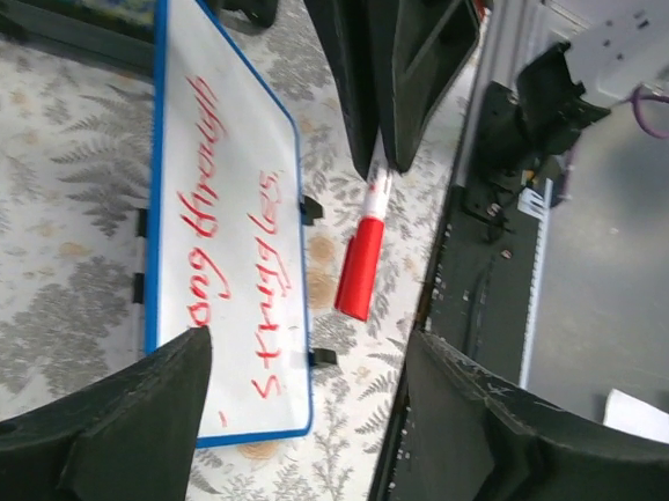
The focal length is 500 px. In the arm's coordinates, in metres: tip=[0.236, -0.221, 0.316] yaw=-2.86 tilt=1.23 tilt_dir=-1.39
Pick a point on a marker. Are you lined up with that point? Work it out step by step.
Marker: at (353, 297)
Spot straight below the gripper: (227, 402)
Error right in the image ≈ 0.025 m
Error up in the image ≈ 0.025 m
Image right, in the arm's axes = (cos(yaw), sin(yaw)) = (cos(-2.86), sin(-2.86)) = (-0.961, -0.278)
Image up, in the arm's axes = (-sin(yaw), cos(yaw)) = (0.278, -0.961)
Move = error right × image right + error up × image up = 0.025 × (-0.961, -0.278) + 0.025 × (0.278, -0.961) = (-0.017, -0.031) m
New position = tip + move = (0.236, -0.221) + (-0.017, -0.031) = (0.219, -0.252) m
Distance to move = √((-0.017)² + (-0.031)²) = 0.035 m
Lined up (within 0.02 m)? 0.035 ≥ 0.02, so no
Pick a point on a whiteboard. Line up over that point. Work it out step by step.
Whiteboard: at (223, 277)
Spot straight below the gripper: (227, 402)
Error right in the image ≈ -0.007 m
Error up in the image ≈ 0.079 m
Image right, in the arm's axes = (cos(yaw), sin(yaw)) = (cos(-2.86), sin(-2.86)) = (-0.961, -0.278)
Image up, in the arm's axes = (-sin(yaw), cos(yaw)) = (0.278, -0.961)
Move = error right × image right + error up × image up = -0.007 × (-0.961, -0.278) + 0.079 × (0.278, -0.961) = (0.029, -0.074) m
New position = tip + move = (0.236, -0.221) + (0.029, -0.074) = (0.265, -0.295) m
Distance to move = √(0.029² + (-0.074)²) = 0.079 m
Lined up before moving (within 0.02 m)? 0.079 ≥ 0.02, so no
